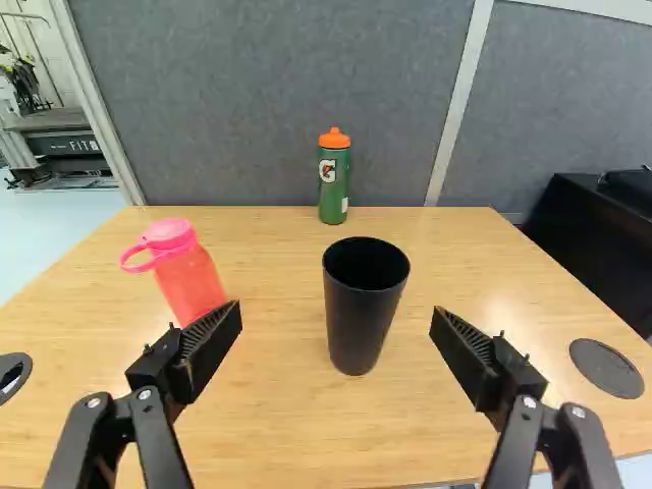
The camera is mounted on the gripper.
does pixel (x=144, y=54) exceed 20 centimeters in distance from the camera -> Yes
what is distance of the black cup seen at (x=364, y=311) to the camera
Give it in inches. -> The depth is 9.0 inches.
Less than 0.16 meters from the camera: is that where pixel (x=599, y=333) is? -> No
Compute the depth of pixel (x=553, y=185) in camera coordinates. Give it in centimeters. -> Maybe 70.5 centimeters.
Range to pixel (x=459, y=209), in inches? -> I'd say 28.2 inches.
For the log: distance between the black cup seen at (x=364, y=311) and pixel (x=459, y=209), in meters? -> About 0.623 meters, straight-line.
